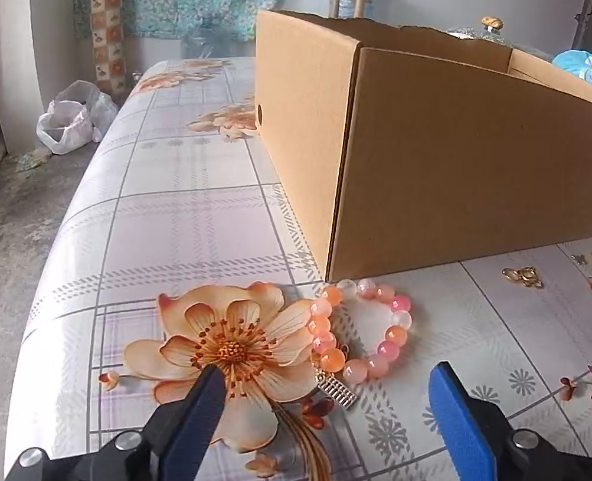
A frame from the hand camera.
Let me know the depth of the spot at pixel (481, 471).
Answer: Roughly 5.9 cm from the viewpoint.
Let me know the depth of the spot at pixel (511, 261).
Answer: Roughly 20.4 cm from the viewpoint.
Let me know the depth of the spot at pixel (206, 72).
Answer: Roughly 52.2 cm from the viewpoint.
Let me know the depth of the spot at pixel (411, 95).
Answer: Roughly 12.2 cm from the viewpoint.
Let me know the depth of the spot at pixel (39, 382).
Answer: Roughly 12.4 cm from the viewpoint.
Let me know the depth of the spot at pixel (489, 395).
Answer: Roughly 13.3 cm from the viewpoint.
